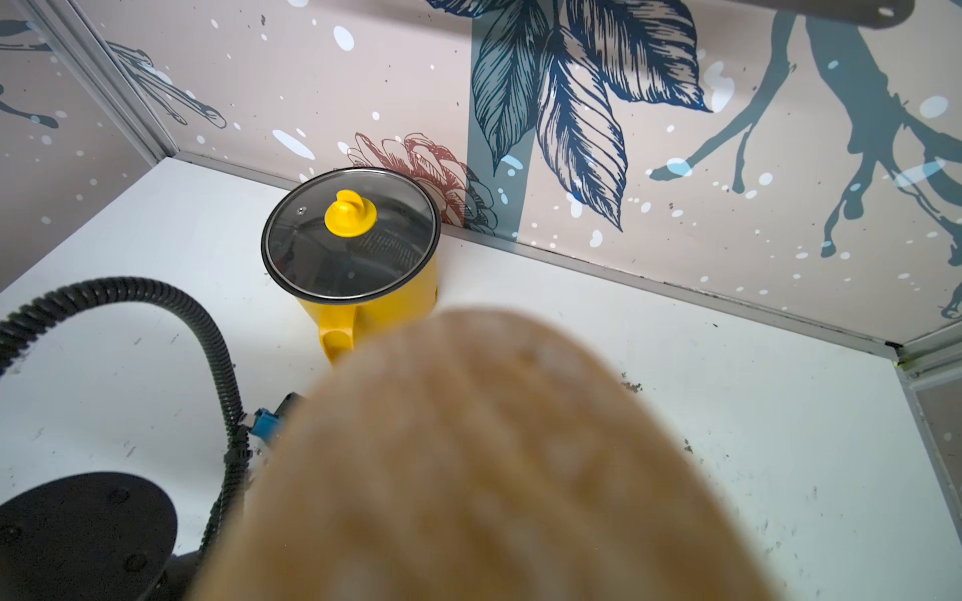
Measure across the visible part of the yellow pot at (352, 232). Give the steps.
Real size ≈ 16.1 cm
Edge pixels: (284, 289), (438, 212)
Size in the image = √((438 - 284)² + (289 - 212)²) = 172 px
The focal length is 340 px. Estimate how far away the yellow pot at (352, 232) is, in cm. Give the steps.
Distance = focal length · real size / size in the image = 340 · 16.1 / 172 = 31.8 cm
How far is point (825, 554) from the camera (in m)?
0.33
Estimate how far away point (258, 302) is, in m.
0.43
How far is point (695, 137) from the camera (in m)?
0.36
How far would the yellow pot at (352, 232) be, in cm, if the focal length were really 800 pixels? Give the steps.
Distance = focal length · real size / size in the image = 800 · 16.1 / 172 = 74.9 cm
